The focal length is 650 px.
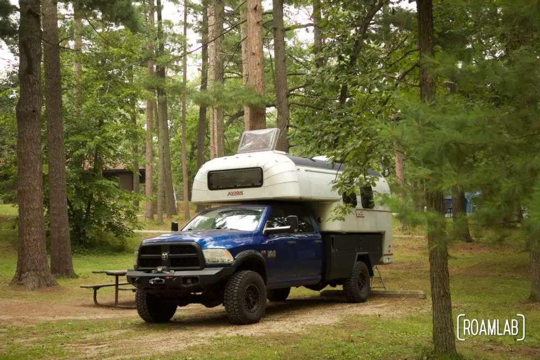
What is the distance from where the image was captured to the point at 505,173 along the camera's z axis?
4.62 meters

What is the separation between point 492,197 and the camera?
469 cm

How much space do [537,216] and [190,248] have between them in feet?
22.9

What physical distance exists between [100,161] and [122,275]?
1406cm

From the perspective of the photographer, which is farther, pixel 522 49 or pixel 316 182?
pixel 316 182

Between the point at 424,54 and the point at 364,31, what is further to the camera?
the point at 364,31

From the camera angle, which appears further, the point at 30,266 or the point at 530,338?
the point at 30,266

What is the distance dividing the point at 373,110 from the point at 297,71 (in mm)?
18403

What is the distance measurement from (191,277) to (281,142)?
7995mm

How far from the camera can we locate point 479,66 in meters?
4.96

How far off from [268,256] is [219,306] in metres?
2.79

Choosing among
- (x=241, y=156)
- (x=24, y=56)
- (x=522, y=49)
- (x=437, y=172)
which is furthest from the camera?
(x=24, y=56)

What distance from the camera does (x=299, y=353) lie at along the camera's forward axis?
7.72 metres

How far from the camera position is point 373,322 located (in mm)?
10244

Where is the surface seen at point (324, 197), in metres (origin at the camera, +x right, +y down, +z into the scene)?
(1.08, 0.34, 12.73)

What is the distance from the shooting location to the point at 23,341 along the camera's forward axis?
29.9 feet

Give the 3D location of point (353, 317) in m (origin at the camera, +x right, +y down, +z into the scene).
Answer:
(1.41, 2.32, 10.91)

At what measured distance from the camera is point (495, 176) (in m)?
4.64

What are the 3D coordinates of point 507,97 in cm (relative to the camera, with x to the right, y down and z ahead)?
(214, -75, 582)

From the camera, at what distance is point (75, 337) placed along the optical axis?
9.26 metres

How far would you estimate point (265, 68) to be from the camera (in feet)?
103

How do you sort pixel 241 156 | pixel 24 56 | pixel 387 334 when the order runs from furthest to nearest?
pixel 24 56, pixel 241 156, pixel 387 334

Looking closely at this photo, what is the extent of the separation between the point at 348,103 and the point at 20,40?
26.3 ft
